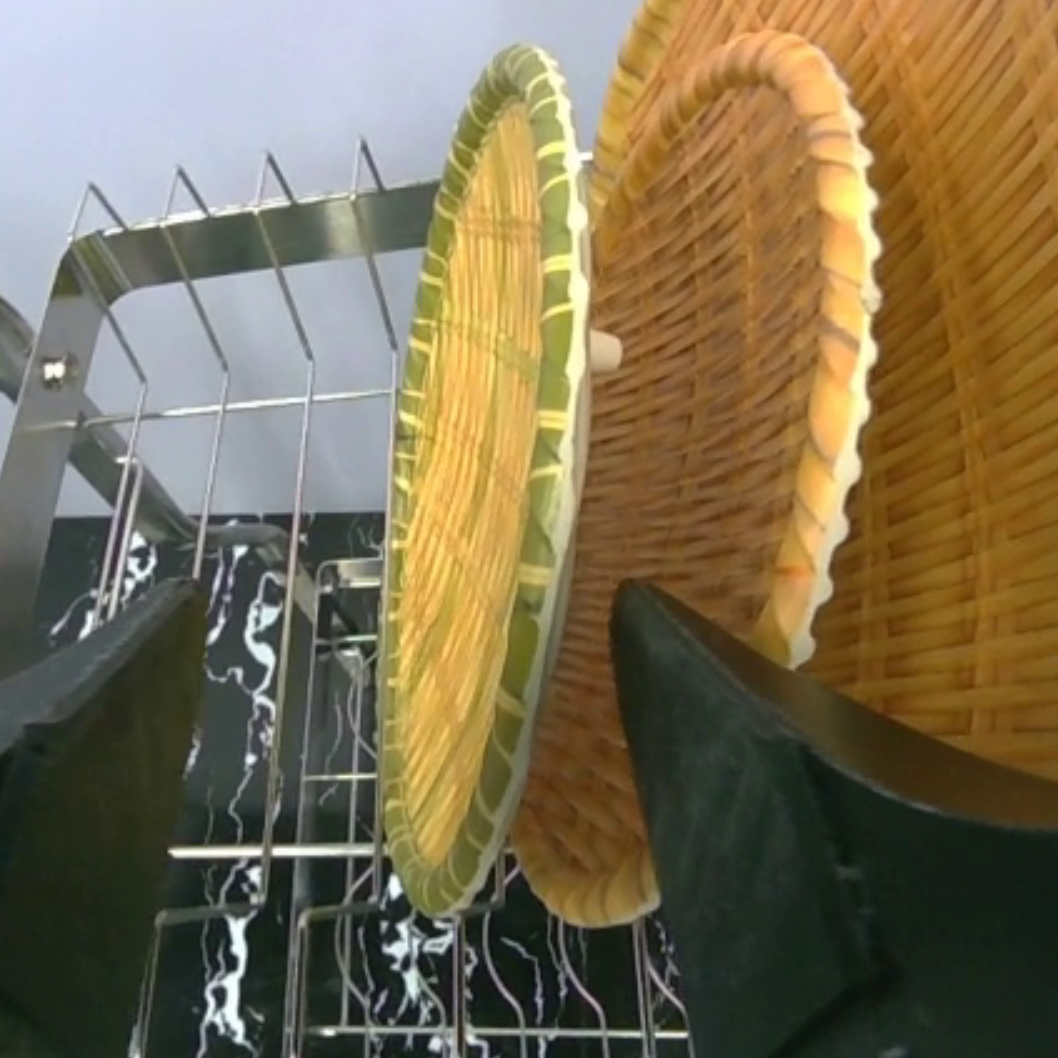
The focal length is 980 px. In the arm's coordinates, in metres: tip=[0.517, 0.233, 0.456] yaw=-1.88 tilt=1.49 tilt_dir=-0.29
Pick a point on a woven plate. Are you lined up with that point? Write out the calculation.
Woven plate: at (488, 468)
Going straight down, the gripper lands at: (603, 1000)
Gap right in the picture ≈ 0.006 m (measured in the arm's xy plane; from this camera angle, the point appears left of the landing spot)
Gap up in the picture ≈ 0.067 m
Picture right, in the arm's axes = (cos(yaw), sin(yaw)) = (cos(-1.88), sin(-1.88)) = (-0.304, -0.953)
Picture up, in the arm's axes = (-sin(yaw), cos(yaw)) = (0.953, -0.304)
Move = gap right * picture right + gap up * picture up = 0.006 * (-0.304, -0.953) + 0.067 * (0.953, -0.304) = (0.062, -0.026) m
Target = tip + move = (0.517, 0.233) + (0.062, -0.026) = (0.579, 0.207) m
Distance to move = sqrt(0.062^2 + (-0.026)^2) = 0.067 m
Lined up (within 0.02 m)? 0.067 >= 0.02, so no
